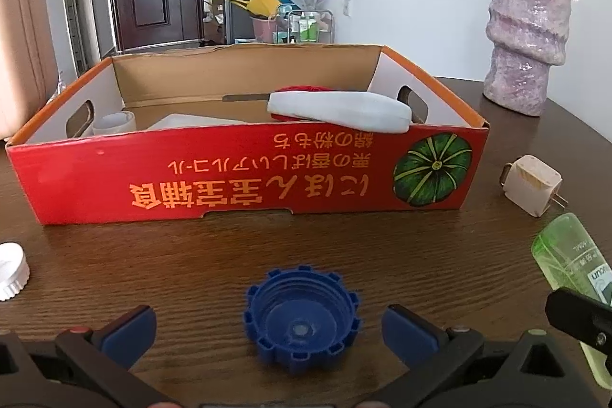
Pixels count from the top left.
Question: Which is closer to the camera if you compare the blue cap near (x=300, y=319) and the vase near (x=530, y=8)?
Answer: blue cap

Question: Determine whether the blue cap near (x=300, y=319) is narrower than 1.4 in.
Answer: No

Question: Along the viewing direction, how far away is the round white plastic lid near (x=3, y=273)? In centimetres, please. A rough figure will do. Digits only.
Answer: 18

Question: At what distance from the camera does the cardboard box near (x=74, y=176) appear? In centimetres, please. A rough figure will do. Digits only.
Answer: 20

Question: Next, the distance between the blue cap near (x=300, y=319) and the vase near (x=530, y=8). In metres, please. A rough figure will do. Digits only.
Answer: 0.50

